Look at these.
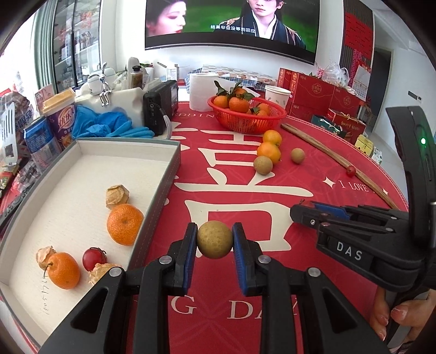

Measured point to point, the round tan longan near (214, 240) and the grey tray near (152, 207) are 7 cm apart.
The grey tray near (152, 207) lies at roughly 14 cm from the camera.
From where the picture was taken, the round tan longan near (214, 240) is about 10 cm away.
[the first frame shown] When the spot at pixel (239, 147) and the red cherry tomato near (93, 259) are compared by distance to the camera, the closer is the red cherry tomato near (93, 259).
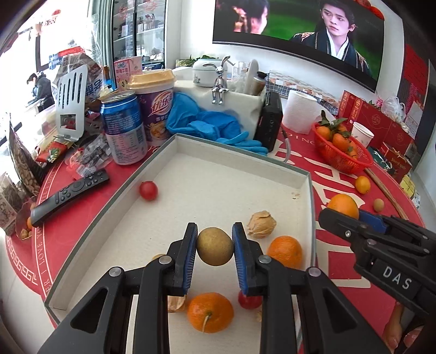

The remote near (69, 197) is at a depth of 17 cm.
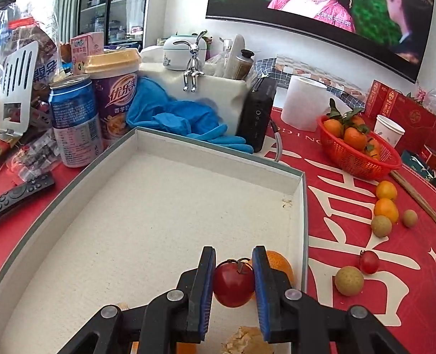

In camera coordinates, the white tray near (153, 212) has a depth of 20 cm.
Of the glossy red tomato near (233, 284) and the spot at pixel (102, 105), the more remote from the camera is the spot at pixel (102, 105).
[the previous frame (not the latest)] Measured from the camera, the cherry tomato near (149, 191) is 18 cm away.
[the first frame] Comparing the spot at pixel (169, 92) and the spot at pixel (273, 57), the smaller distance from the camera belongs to the spot at pixel (169, 92).
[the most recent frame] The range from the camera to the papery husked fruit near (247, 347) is 9 cm.
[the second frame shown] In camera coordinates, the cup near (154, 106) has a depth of 23 cm.
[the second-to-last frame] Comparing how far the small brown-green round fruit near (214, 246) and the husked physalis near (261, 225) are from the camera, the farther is the husked physalis.
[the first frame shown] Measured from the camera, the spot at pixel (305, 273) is 7 cm away.
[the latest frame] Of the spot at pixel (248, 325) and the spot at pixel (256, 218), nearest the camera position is the spot at pixel (248, 325).
